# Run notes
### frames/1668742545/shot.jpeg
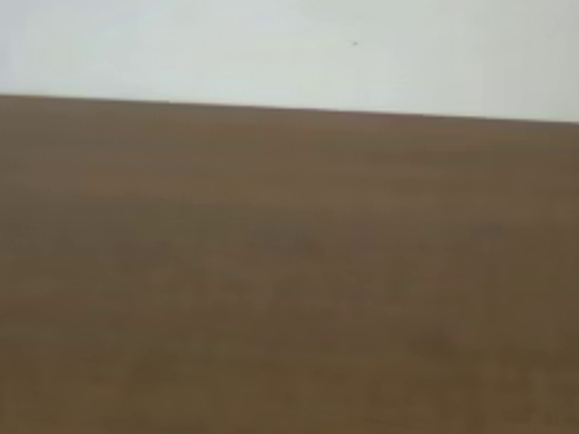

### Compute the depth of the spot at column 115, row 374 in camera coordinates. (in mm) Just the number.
390

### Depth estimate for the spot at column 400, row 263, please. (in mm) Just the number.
451

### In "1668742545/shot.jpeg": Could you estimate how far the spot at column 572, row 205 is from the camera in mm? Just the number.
495

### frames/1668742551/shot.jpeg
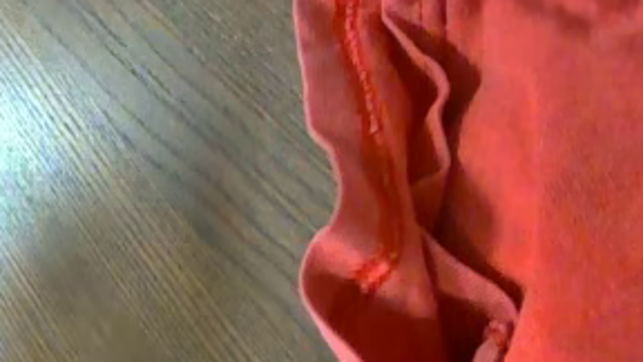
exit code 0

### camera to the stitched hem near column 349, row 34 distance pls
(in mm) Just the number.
150

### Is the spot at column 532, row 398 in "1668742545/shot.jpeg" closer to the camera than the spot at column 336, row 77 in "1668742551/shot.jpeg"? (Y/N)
N

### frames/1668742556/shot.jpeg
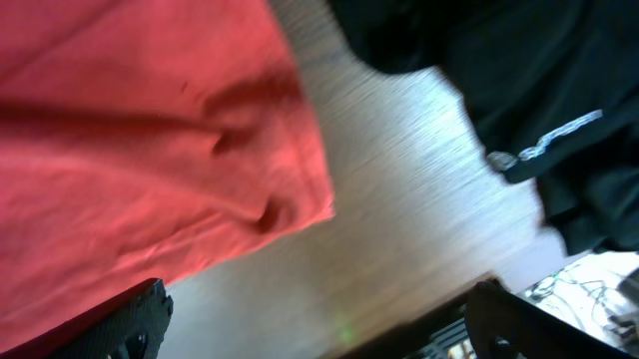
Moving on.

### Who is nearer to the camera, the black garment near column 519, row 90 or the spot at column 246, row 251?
black garment near column 519, row 90

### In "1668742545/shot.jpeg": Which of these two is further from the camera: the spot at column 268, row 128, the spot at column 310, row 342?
spot at column 268, row 128

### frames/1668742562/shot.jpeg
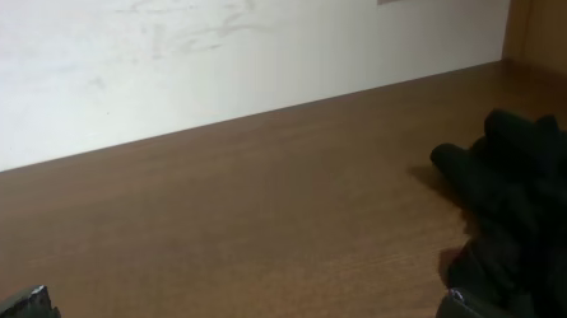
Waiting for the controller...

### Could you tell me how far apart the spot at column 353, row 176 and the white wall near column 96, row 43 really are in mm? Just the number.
376

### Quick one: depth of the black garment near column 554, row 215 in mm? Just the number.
312

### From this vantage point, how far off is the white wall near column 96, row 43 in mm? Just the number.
531

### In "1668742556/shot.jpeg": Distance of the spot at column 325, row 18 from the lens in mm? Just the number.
169

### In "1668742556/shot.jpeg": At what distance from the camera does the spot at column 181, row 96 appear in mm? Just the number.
174

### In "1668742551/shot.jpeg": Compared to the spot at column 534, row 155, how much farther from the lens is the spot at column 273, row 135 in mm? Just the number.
71

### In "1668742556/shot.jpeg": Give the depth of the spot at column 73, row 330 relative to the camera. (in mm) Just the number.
62

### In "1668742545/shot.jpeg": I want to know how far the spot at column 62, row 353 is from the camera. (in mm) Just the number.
406

